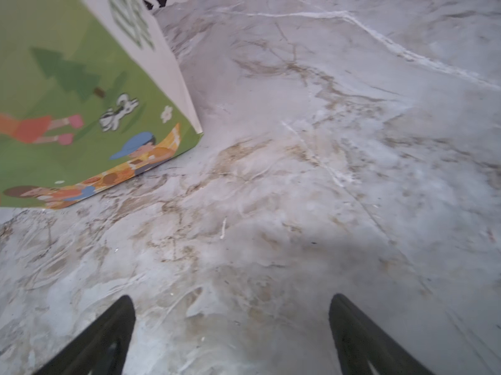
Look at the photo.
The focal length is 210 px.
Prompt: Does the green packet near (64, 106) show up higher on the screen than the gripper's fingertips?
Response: yes

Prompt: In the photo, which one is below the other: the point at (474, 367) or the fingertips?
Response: the point at (474, 367)

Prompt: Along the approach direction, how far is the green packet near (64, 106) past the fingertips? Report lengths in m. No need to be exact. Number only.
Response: 0.08

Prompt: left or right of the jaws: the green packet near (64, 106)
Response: left

